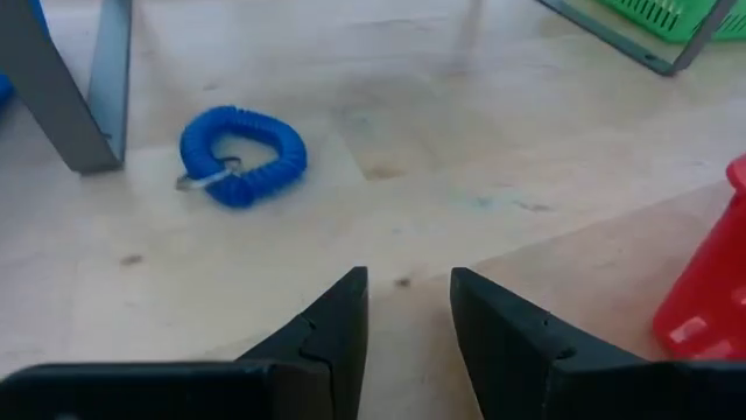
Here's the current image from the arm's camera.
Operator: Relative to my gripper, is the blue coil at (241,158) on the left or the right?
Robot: Left.
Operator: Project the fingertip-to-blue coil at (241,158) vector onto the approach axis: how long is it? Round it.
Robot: Roughly 2 inches.
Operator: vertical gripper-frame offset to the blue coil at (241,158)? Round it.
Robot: It's 1 inch up.
